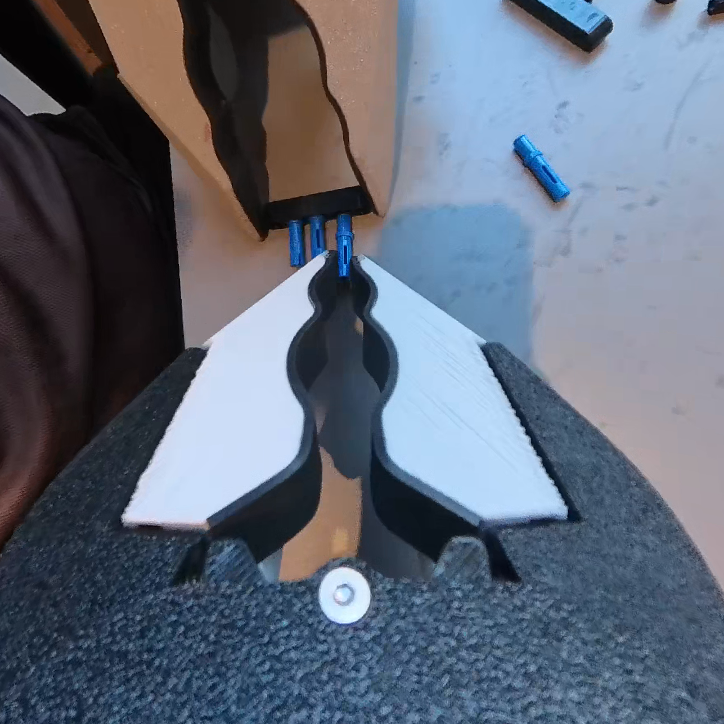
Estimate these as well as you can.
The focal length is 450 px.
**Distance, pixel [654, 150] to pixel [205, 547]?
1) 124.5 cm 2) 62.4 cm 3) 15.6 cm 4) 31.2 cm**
3) 15.6 cm

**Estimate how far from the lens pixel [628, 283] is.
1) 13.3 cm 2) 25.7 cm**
1) 13.3 cm

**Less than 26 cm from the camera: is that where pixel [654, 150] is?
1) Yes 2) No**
1) Yes

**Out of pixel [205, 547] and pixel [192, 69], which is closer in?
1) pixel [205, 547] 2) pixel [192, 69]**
1) pixel [205, 547]

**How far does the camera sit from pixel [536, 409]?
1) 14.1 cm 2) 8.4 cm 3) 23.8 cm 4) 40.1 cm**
2) 8.4 cm

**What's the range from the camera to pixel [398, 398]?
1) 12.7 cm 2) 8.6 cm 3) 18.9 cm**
2) 8.6 cm

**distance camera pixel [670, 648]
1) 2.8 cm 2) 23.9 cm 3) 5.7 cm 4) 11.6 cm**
3) 5.7 cm

